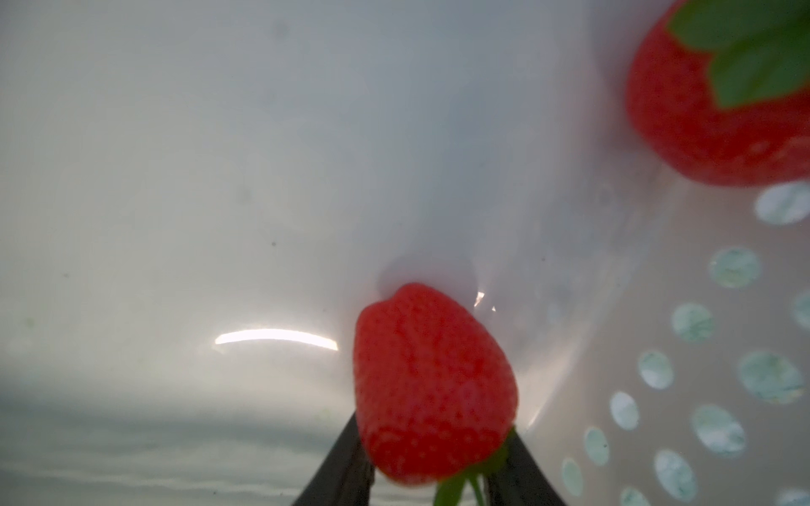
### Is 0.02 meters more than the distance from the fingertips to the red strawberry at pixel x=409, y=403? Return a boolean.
False

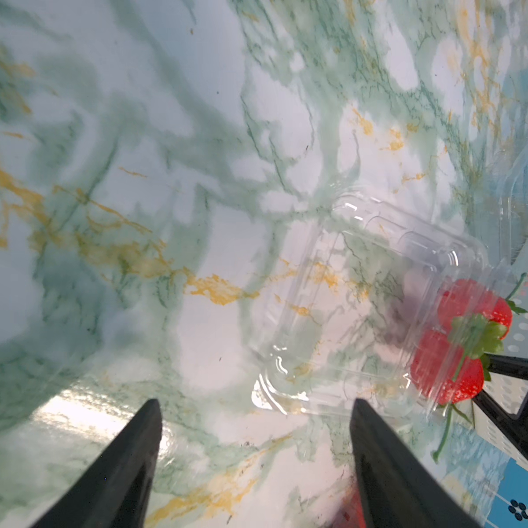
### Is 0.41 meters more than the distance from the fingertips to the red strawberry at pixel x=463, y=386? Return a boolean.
True

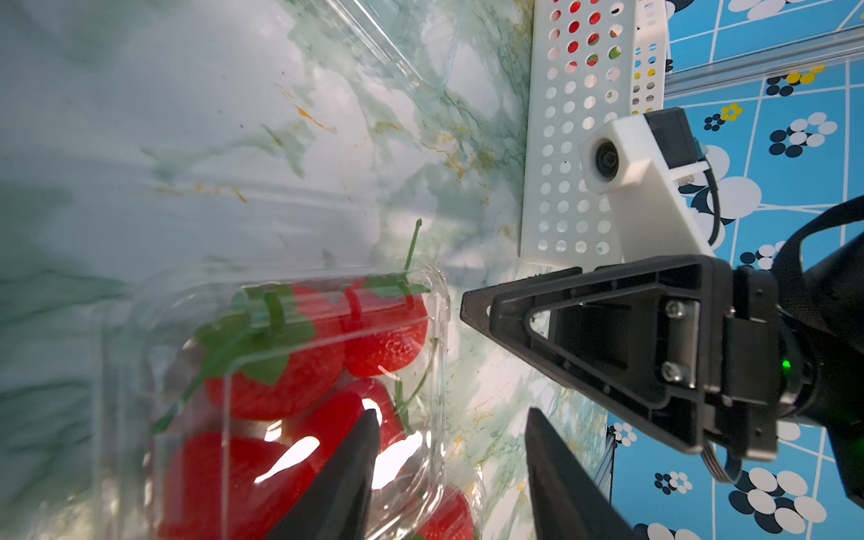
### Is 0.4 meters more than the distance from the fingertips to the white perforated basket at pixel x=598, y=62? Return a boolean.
True

